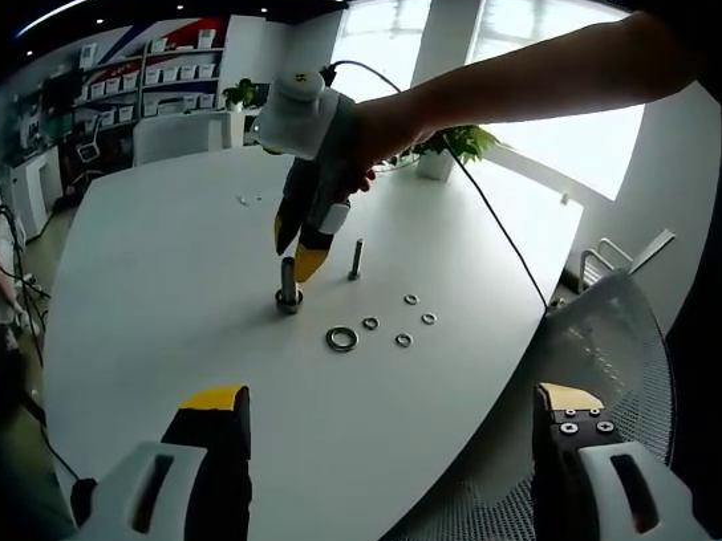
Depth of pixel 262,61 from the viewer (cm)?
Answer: Pixel 262,61 sits about 416.9 centimeters away.
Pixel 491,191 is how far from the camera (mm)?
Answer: 1054 millimeters or so.
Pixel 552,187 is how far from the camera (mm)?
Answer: 2103 millimeters.
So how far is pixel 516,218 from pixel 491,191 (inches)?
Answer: 11.4 inches
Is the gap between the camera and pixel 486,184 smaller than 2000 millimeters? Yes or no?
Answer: yes
